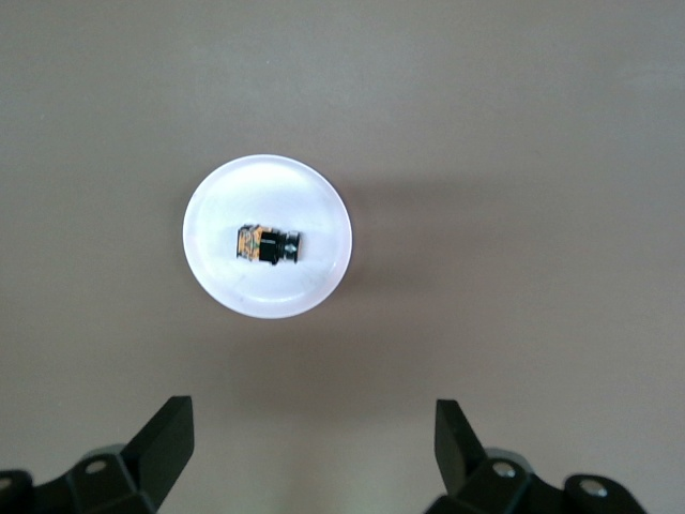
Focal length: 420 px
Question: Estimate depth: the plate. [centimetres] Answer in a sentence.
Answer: The scene depth at the plate is 45.7 centimeters.

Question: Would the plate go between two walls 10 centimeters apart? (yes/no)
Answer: No

